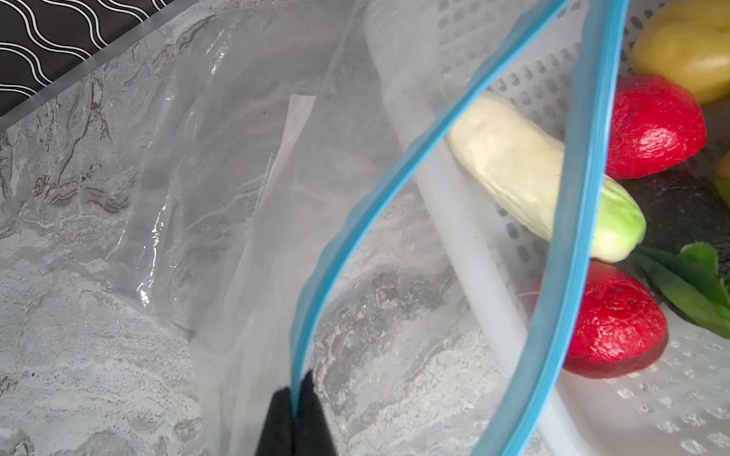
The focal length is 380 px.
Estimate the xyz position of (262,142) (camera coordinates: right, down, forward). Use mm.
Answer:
(-91, -71, 324)

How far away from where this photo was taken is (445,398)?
286 millimetres

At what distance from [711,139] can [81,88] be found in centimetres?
53.2

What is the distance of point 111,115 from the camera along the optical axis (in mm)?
346

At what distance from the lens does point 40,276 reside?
1.091ft

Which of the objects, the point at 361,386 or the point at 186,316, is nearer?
the point at 361,386

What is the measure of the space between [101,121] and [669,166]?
17.85 inches

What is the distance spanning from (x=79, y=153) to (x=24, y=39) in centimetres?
12.9

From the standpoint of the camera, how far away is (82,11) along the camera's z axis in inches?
13.43

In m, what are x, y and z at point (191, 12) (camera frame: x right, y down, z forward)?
(-0.176, -0.204, 0.351)

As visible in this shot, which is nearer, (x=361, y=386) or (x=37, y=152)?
(x=361, y=386)

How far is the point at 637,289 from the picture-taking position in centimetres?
23.0

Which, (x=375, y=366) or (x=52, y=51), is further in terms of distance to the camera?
(x=52, y=51)

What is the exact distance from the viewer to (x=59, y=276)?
330 millimetres

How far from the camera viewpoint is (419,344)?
0.291m

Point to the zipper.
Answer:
(596,69)

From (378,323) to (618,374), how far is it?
13.7cm

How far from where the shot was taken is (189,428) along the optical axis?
30.0 centimetres
